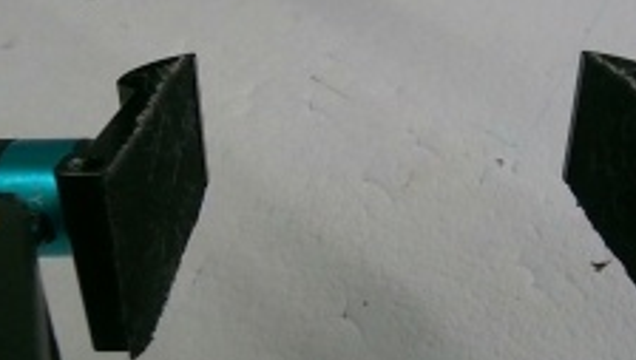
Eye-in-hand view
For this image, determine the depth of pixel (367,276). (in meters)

0.155 meters.

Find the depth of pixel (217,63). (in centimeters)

19.2 centimeters.

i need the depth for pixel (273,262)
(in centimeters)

15.7 centimeters.

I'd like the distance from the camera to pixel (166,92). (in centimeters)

9.6 centimeters.

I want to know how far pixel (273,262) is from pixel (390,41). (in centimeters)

8.5 centimeters.

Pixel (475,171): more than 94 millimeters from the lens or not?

Yes.

